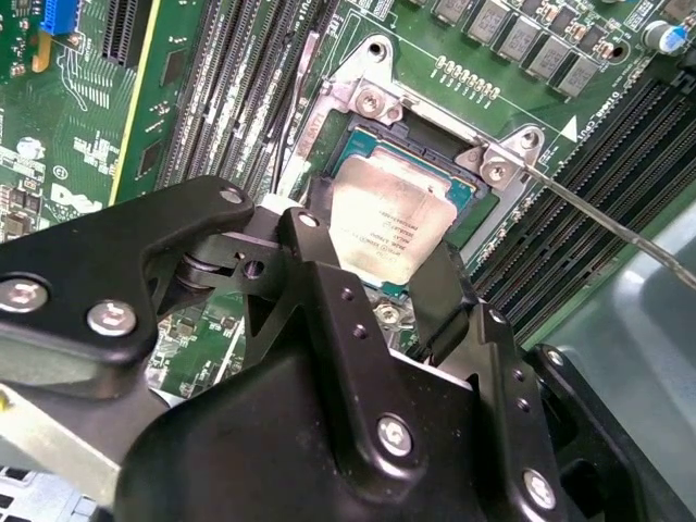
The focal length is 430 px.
point (136, 397) z-depth:
0.066 m
point (152, 344) z-depth:
0.066 m
point (149, 147) z-depth:
0.129 m
point (544, 107) z-depth:
0.134 m
point (95, 389) z-depth:
0.062 m
